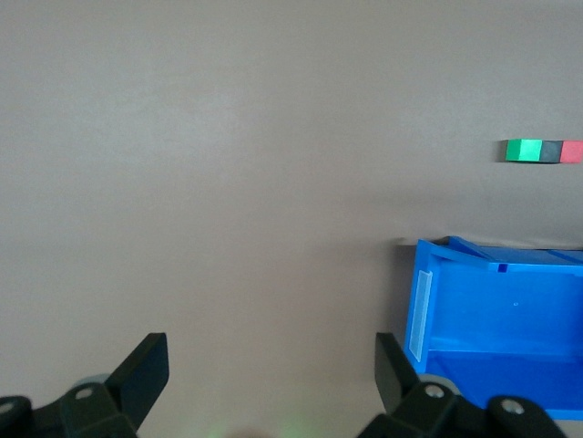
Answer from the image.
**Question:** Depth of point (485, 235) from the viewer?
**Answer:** The picture puts point (485, 235) at a depth of 24.6 in.

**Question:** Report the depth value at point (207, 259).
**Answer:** Point (207, 259) appears at a camera distance of 25.0 in.

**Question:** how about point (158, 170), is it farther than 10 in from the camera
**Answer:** yes

